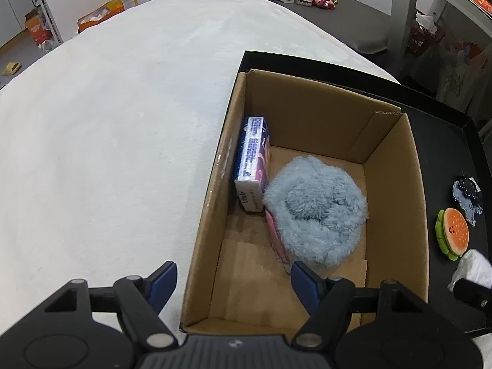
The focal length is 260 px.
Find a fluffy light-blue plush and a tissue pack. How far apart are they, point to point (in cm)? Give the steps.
Fluffy light-blue plush: at (317, 210), depth ≈ 17.5 cm
Tissue pack: at (253, 165), depth ≈ 19.1 cm
Gap in the image plane ≈ 5.5 cm
Depth gap = 19.1 − 17.5 = 1.6 cm
Distance = √(gap in the image plane² + depth gap²) = √(5.5² + 1.6²) = 5.7 cm
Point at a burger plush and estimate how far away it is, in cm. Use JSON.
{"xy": [452, 234], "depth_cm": 20.7}
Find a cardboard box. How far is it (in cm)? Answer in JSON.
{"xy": [392, 189], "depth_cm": 19.0}
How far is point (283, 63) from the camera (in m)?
0.309
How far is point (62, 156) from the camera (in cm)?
27.1
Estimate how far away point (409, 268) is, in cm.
14.6
